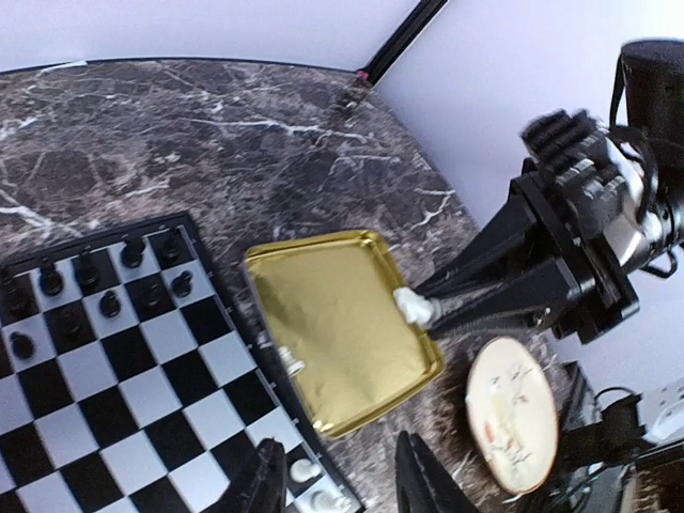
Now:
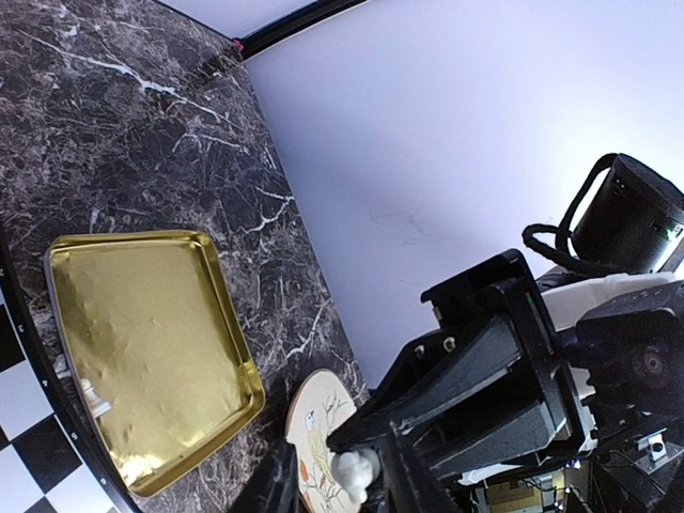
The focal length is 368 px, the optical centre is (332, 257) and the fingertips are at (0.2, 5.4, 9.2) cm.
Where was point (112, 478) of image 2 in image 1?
[304, 420]
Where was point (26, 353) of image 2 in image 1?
[235, 325]
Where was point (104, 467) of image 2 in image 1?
[298, 413]
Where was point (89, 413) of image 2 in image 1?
[286, 373]
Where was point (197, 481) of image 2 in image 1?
[382, 433]
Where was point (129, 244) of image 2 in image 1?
[309, 248]
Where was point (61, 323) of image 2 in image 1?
[261, 308]
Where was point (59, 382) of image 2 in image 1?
[261, 350]
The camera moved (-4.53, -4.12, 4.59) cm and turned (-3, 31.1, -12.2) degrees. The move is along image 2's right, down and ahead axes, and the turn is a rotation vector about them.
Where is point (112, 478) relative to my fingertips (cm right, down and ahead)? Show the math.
In image 1: (304, 420)
Lens distortion: too large to triangulate
Depth by eye: about 15.9 cm
Right of the camera: about -12.7 cm
Down from the camera: about 12.7 cm
From the fingertips = (right, down, depth) - fingertips = (-12.7, 12.7, 15.9) - (0.2, 5.4, 9.2) = (-12.9, 7.3, 6.7) cm
Between the fingers? no
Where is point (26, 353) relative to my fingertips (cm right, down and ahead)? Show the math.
In image 1: (235, 325)
Lens distortion: too large to triangulate
Depth by eye: about 14.1 cm
Right of the camera: about -16.1 cm
Down from the camera: about 5.0 cm
From the fingertips = (right, down, depth) - fingertips = (-16.1, 5.0, 14.1) - (0.2, 5.4, 9.2) = (-16.3, -0.4, 4.9) cm
Between the fingers? no
